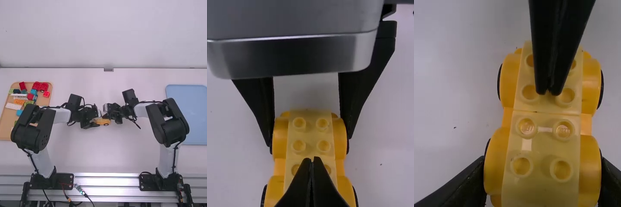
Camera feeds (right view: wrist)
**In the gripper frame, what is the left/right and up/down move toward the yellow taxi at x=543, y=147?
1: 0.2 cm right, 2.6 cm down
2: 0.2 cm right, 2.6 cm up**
2

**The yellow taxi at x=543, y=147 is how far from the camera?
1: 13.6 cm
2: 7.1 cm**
2

